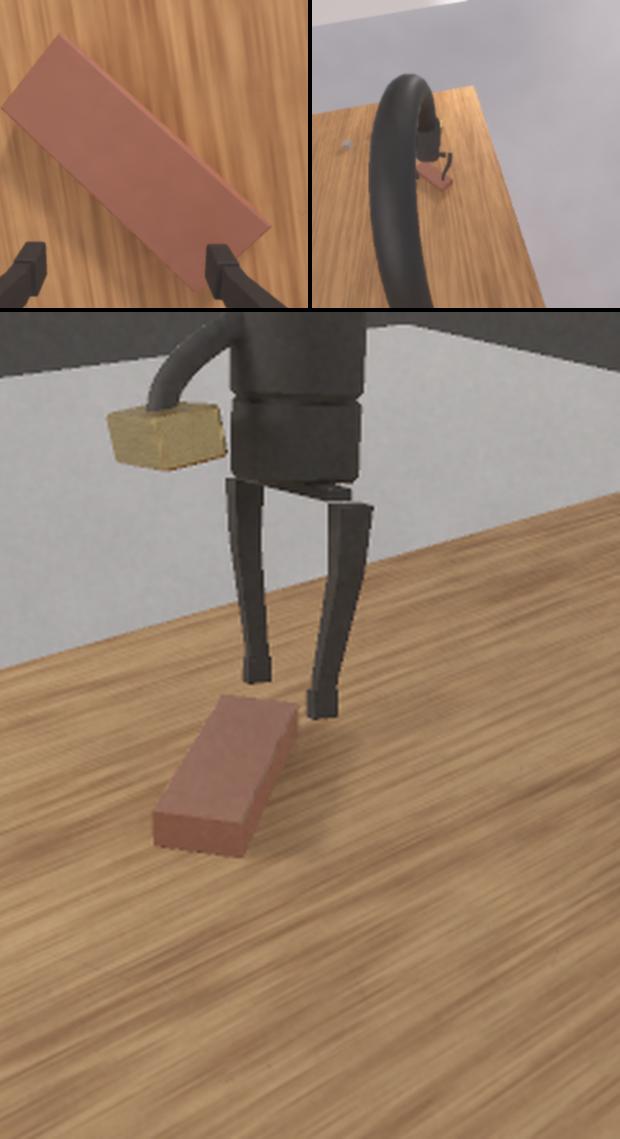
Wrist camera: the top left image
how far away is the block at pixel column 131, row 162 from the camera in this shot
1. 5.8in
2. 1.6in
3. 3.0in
1
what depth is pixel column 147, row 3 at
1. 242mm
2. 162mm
2
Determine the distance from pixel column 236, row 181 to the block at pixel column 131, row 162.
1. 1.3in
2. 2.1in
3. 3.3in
2
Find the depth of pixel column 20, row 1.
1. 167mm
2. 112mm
1
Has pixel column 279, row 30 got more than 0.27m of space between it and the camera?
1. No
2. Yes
1
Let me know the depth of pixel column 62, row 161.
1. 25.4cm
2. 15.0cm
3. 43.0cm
2
